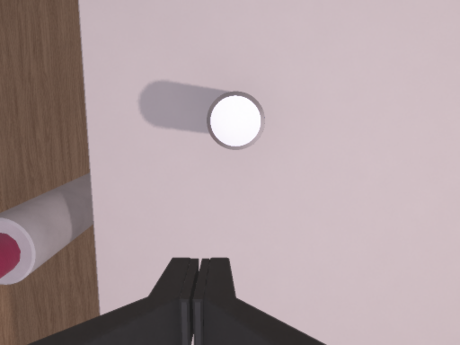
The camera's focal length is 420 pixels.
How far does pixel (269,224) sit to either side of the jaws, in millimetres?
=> It comes to 48 millimetres right.
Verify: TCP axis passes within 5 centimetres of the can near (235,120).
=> yes
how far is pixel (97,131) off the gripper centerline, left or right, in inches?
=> Roughly 6.5 inches left.
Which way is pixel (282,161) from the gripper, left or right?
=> Easy: right.
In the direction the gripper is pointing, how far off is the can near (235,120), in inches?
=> 10.9 inches.
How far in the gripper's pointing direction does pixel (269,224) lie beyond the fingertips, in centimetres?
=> 40.6 centimetres forward.
